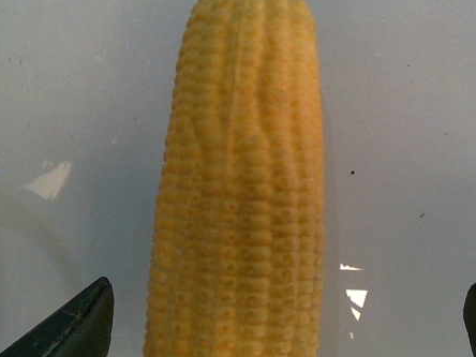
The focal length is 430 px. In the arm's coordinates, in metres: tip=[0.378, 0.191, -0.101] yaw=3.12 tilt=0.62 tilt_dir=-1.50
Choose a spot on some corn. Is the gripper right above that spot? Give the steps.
Corn: pixel (243, 207)
Spot straight below the gripper: (286, 293)
Gap right in the picture ≈ -0.010 m
Gap up in the picture ≈ 0.021 m
Picture right, in the arm's axes = (cos(yaw), sin(yaw)) = (cos(3.12), sin(3.12)) = (-1.000, 0.022)
Picture up, in the arm's axes = (-sin(yaw), cos(yaw)) = (-0.022, -1.000)
Move = gap right × picture right + gap up × picture up = -0.010 × (-1.000, 0.022) + 0.021 × (-0.022, -1.000) = (0.010, -0.021) m
New position = tip + move = (0.378, 0.191) + (0.010, -0.021) = (0.388, 0.170) m
Length of the move = √(0.010² + (-0.021)²) = 0.023 m
Lined up (within 0.02 m)? 0.023 ≥ 0.02, so no
